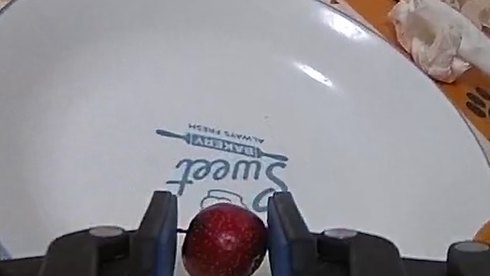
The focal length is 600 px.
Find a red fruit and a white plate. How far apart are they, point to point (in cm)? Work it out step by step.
Red fruit: pixel (224, 244), depth ~ 13.8 cm
White plate: pixel (125, 80), depth ~ 24.9 cm
Offset across the image ~ 5.5 cm
Depth offset = 24.9 - 13.8 = 11.1 cm
Distance = sqrt(offset across the image**2 + depth offset**2) = sqrt(5.5**2 + 11.1**2) = 12.4 cm
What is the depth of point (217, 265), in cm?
13.8
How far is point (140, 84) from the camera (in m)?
0.25
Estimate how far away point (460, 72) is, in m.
0.34
